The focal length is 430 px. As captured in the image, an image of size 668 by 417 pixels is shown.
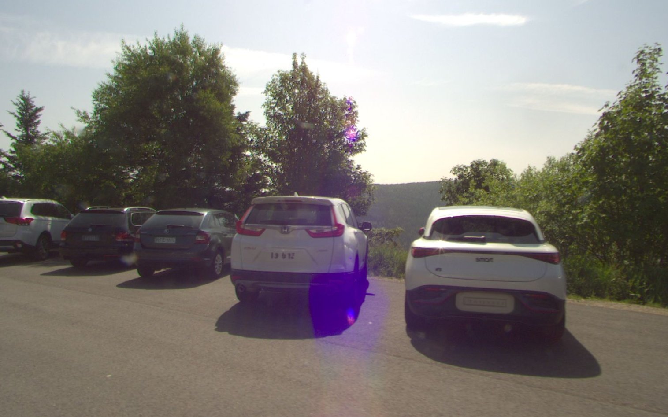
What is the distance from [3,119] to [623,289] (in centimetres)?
3380

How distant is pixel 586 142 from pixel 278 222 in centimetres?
919

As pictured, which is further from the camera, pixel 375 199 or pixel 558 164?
pixel 375 199

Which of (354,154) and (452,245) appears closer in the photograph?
(452,245)

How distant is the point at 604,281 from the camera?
27.4 feet

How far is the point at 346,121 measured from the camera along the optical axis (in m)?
18.9

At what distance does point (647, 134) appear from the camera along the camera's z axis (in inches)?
367

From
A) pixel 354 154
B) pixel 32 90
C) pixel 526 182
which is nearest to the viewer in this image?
pixel 526 182

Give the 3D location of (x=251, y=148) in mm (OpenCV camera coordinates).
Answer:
(-3808, -2682, 20086)

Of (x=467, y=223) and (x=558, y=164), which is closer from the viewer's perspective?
(x=467, y=223)

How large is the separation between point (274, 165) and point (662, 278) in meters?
16.3

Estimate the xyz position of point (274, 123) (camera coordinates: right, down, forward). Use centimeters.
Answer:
(-286, -389, 2063)

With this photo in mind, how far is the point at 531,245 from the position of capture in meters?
4.72

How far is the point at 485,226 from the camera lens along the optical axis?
503 centimetres

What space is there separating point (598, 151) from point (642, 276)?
2851mm

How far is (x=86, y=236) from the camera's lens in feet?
33.7

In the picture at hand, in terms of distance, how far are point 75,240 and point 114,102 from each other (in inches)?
346

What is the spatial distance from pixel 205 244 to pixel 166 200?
9.06 m

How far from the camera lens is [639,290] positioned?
316 inches

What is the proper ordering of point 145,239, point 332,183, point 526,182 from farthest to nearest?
point 332,183 > point 526,182 > point 145,239

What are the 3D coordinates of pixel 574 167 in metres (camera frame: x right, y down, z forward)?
(5.88, -0.97, 10.37)

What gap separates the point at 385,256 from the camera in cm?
1142

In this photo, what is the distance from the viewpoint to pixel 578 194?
10.9 m
